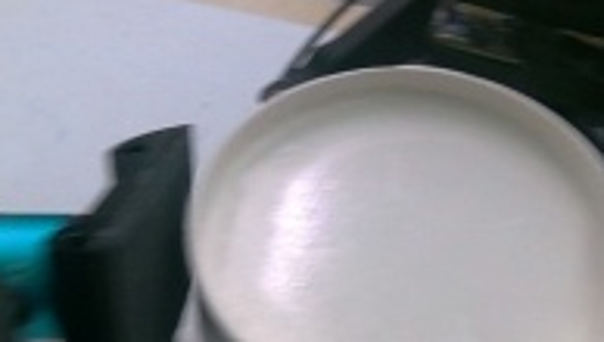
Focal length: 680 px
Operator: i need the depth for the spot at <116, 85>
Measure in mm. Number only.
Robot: 413
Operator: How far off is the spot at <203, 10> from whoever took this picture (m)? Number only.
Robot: 0.527
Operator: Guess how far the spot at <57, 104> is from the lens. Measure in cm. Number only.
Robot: 38.8
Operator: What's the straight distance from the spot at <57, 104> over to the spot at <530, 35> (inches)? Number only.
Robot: 11.7
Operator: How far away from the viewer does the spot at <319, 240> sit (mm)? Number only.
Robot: 81
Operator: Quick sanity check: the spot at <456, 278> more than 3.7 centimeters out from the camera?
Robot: yes
